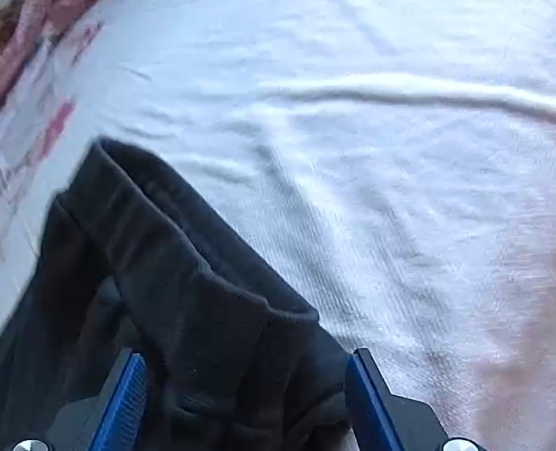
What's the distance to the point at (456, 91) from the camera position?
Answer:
8.6 inches
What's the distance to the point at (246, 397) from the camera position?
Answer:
6.7 inches
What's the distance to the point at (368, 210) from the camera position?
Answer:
9.0 inches
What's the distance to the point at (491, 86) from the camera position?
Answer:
8.1 inches
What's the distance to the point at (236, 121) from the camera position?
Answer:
12.9 inches
